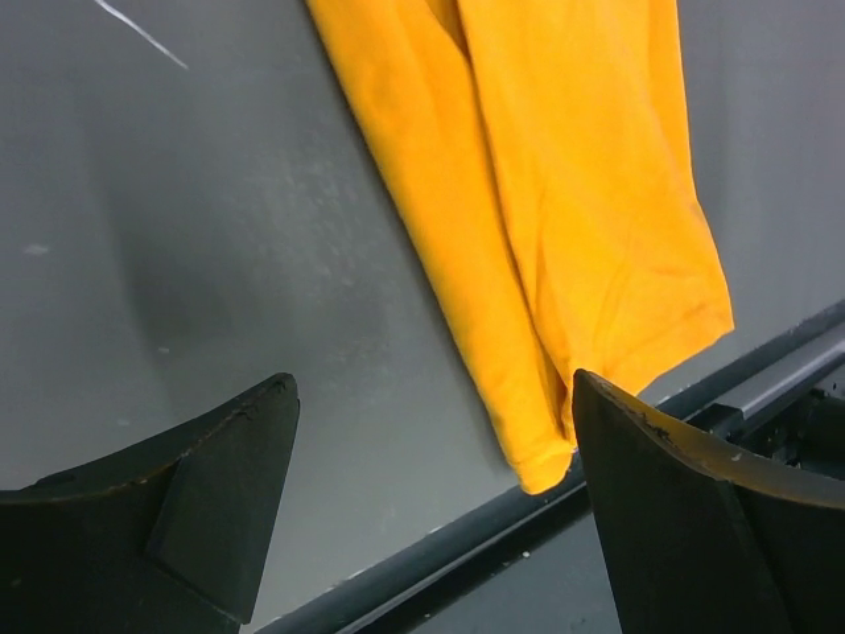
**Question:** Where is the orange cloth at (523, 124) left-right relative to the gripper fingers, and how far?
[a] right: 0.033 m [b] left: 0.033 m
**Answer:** a

